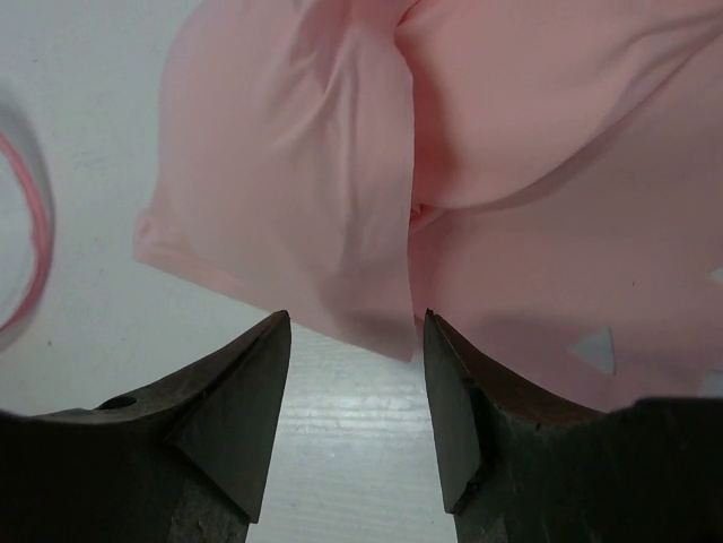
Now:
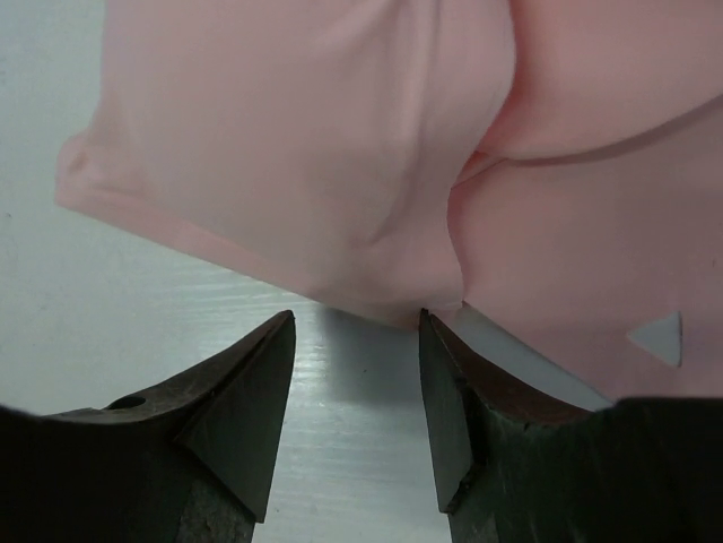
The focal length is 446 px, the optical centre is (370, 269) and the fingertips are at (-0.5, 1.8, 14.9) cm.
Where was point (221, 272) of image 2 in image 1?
[245, 307]
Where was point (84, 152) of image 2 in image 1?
[148, 220]
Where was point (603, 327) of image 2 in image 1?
[548, 342]
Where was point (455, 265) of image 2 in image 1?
[408, 298]
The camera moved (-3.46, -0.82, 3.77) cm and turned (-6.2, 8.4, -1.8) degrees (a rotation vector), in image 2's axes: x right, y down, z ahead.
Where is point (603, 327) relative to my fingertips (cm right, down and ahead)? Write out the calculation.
Match in image 1: (548, 342)
Lens distortion: small
Corrected for the turn = (548, 342) rotated by (6.2, -8.4, 1.8) degrees = (473, 295)
Disparity in x = 473 − 603 = -130 px
Pixels from centre = 473 − 370 = 103 px
Depth = (focal length × move right − pixels from centre × move ahead) ÷ disparity = (446 × (-3.46) − 103 × 3.77) ÷ (-130) = (-1543.16 − 388.31) ÷ (-130) = -1931.47 ÷ (-130) = 14.9 cm
Right of the camera = (x − centre x) × depth ÷ focal length = (603 − 370) × 14.9 ÷ 446 = 7.8 cm
Down from the camera = (y − centre y) × depth ÷ focal length = (327 − 269) × 14.9 ÷ 446 = 1.9 cm
From the fingertips = (right, down, depth) − fingertips = (7.8, 1.9, 14.9) − (-0.5, 1.8, 14.9) = (8.3, 0.1, 0.0) cm
If I closed now, would that point be between the fingertips? no
